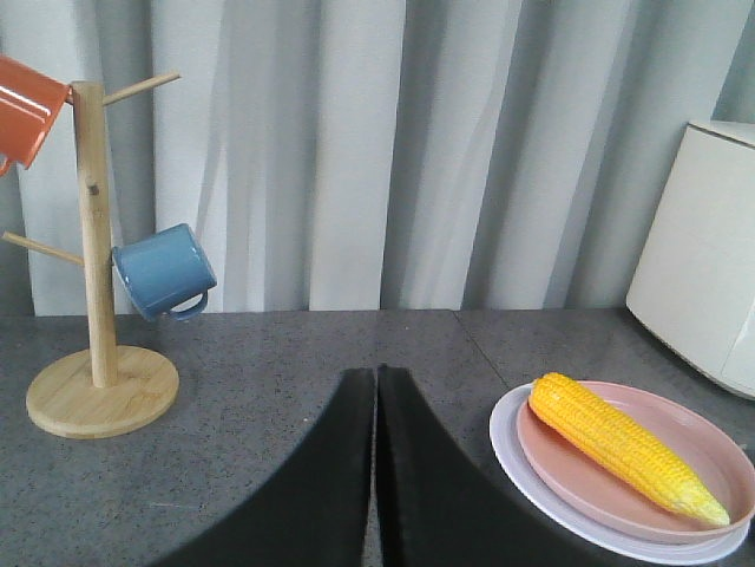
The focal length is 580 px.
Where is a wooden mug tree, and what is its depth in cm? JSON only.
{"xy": [103, 390], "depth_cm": 54.7}
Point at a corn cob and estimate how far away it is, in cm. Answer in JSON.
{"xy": [591, 424], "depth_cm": 51.6}
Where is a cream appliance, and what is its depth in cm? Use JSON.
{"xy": [690, 294], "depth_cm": 75.2}
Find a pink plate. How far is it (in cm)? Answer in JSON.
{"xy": [570, 473], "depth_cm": 51.2}
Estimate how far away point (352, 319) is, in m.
0.751
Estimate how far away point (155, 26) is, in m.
0.574
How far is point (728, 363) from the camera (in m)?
0.695
